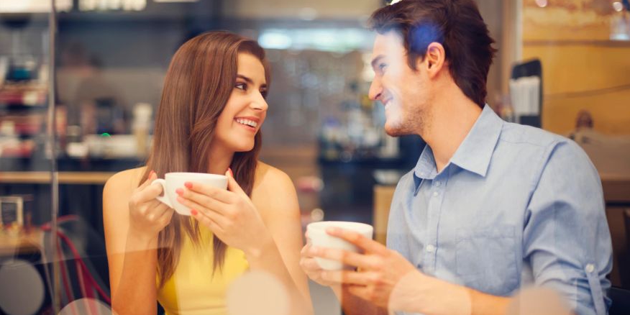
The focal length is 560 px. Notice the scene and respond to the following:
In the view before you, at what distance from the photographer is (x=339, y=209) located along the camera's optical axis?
207 centimetres

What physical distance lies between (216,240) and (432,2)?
0.56m

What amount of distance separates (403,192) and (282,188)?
0.24 m

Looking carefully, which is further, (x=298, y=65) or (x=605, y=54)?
(x=298, y=65)

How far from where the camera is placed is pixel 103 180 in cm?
120

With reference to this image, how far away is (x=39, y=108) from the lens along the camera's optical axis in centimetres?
376

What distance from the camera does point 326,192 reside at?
2.25 meters

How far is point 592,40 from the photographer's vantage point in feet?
4.09

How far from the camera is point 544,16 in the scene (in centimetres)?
127

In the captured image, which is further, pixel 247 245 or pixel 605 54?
pixel 605 54

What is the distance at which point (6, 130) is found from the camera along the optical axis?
3.71 metres

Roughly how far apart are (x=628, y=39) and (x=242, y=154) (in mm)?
883

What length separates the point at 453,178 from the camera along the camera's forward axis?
1.02m

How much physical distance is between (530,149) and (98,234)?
2.72 feet

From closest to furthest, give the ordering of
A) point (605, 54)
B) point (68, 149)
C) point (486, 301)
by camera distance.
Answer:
point (486, 301) → point (605, 54) → point (68, 149)

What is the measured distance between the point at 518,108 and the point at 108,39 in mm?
4315

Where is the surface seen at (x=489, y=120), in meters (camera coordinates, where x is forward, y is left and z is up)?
(1.03, -0.32, 0.07)

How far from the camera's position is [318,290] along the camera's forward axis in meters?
0.97

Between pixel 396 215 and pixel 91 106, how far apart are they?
3.25 metres

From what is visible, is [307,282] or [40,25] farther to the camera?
[40,25]

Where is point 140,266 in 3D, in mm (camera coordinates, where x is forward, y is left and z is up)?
(1007, 314, -196)

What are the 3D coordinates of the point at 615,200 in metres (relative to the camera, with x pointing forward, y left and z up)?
(1.22, -0.66, -0.09)

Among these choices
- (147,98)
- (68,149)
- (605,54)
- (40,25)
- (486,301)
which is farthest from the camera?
(147,98)
